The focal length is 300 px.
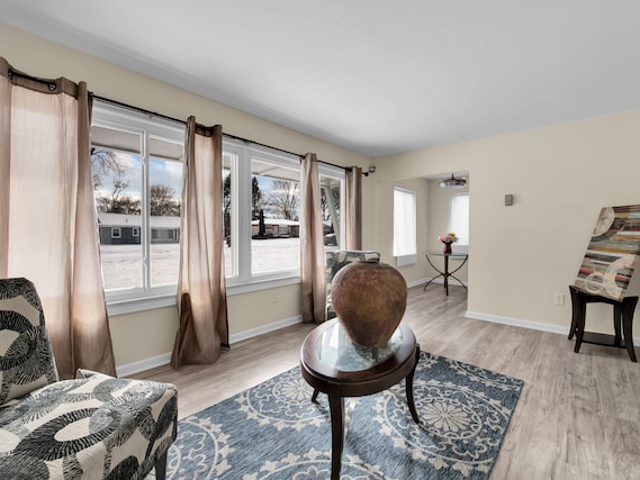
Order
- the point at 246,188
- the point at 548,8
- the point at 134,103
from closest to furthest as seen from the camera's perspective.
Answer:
the point at 548,8
the point at 134,103
the point at 246,188

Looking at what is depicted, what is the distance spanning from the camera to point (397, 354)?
1.45 m

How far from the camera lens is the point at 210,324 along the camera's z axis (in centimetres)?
272

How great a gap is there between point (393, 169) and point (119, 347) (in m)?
4.12

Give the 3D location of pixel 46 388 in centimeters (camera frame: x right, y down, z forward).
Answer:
(-116, 63, 133)

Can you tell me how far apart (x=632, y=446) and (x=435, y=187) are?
561 cm

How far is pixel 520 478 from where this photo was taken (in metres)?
1.37

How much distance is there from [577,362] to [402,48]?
9.67 ft

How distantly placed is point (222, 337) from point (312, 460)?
1.68 metres

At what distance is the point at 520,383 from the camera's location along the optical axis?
222cm

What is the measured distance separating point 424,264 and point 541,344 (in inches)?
143

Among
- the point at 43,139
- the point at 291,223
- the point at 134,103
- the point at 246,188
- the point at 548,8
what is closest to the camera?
the point at 548,8

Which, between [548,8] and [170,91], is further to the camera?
[170,91]

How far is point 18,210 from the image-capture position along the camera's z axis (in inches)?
76.3

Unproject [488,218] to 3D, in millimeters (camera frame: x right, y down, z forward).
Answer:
(2161, -272, 3812)

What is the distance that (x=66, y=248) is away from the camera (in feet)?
6.74

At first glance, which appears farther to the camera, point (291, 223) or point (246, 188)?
point (291, 223)

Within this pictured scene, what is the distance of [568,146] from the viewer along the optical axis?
3271 mm

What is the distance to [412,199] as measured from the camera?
6.26 metres

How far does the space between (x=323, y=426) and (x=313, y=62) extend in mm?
2465

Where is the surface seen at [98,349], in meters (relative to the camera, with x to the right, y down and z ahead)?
(-1.54, 0.76, 2.17)

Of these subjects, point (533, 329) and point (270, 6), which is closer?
point (270, 6)

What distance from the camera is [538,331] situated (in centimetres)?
340
